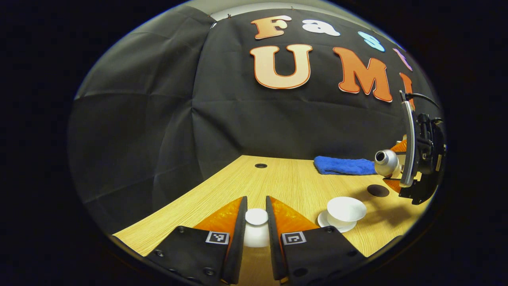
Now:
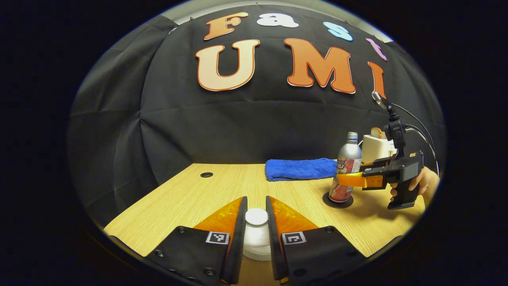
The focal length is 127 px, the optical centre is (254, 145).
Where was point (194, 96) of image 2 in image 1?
[250, 91]
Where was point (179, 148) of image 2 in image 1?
[232, 139]
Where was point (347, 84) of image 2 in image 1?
[385, 93]
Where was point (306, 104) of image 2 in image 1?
[353, 108]
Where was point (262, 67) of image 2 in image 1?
[316, 71]
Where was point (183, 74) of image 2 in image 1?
[239, 69]
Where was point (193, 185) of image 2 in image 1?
[252, 174]
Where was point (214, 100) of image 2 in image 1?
[271, 97]
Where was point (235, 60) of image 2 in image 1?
[292, 63]
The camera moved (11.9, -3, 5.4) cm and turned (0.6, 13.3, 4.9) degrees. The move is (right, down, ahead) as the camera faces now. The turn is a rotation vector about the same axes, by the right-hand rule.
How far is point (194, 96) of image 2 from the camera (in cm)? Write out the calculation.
Match in image 1: (250, 91)
Lens distortion: too large to triangulate
Estimated depth ≈ 52.3 cm
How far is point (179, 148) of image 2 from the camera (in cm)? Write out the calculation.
Match in image 1: (232, 139)
Lens distortion: too large to triangulate
Estimated depth ≈ 59.1 cm
